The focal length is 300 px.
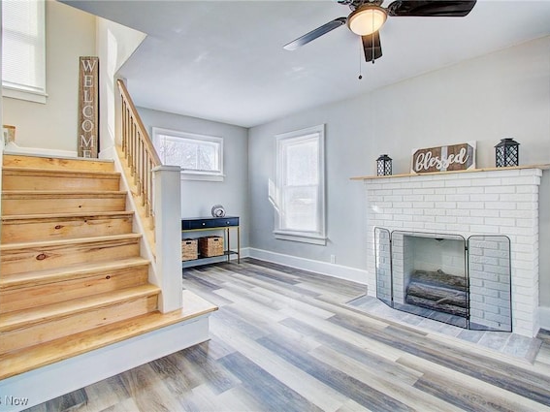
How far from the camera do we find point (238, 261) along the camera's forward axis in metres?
5.21

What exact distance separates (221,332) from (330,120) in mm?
3155

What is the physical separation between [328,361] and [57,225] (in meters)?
2.35

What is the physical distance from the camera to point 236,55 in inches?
114

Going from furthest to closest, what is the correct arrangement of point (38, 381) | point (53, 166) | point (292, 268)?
point (292, 268), point (53, 166), point (38, 381)

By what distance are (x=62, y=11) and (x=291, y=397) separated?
5.46 meters

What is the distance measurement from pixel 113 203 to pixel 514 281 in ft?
12.1

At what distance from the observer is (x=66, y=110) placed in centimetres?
419

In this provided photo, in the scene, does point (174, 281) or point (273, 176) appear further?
point (273, 176)

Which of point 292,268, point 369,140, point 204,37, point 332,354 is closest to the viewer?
point 332,354

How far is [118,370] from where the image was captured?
6.55 ft

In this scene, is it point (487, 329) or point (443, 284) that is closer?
point (487, 329)

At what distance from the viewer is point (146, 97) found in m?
4.07

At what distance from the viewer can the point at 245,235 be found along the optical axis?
5716mm

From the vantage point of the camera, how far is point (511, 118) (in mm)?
2656

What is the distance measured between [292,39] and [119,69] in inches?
76.3

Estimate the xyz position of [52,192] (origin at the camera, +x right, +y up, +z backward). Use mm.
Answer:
(-1869, 114, -2564)

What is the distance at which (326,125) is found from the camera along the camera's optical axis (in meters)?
4.33

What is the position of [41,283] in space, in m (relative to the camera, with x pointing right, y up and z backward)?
(-1.58, -0.52, -2.06)

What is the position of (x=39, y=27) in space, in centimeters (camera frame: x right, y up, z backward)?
(-311, 236, -403)

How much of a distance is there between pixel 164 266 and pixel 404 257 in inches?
94.9

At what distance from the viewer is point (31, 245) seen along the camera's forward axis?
215 cm

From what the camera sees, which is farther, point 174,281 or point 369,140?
point 369,140
